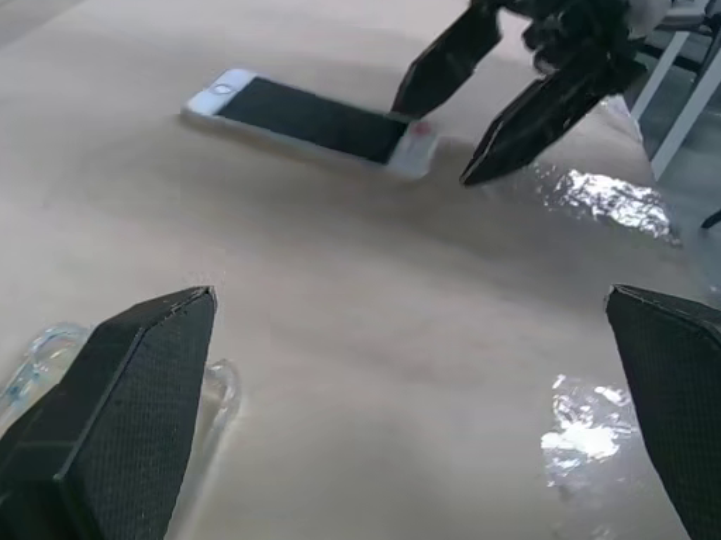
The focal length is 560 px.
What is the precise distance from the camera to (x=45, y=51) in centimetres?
28.4

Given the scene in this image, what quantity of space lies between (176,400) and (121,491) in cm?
1.9

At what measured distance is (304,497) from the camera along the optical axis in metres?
0.140

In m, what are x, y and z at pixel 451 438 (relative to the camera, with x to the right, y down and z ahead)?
(0.026, 0.049, 0.161)

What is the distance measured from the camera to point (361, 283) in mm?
202

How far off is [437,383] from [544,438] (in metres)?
0.036

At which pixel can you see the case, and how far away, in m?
[45, 356], 0.159 m

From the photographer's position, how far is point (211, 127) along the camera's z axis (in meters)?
0.264

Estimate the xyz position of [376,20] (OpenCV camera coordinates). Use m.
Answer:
(0.011, -0.176, 0.389)

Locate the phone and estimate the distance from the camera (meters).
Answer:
(310, 120), 0.278 meters

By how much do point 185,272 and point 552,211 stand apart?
0.165m

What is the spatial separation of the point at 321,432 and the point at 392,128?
17.8 centimetres

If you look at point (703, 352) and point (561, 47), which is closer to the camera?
point (703, 352)

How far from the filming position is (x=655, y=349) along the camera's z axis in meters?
0.085

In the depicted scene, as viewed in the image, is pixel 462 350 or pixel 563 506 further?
pixel 462 350

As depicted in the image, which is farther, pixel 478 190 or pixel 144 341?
pixel 478 190

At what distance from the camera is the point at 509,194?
0.856ft

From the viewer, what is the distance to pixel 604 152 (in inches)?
12.13

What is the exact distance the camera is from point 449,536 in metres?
0.138
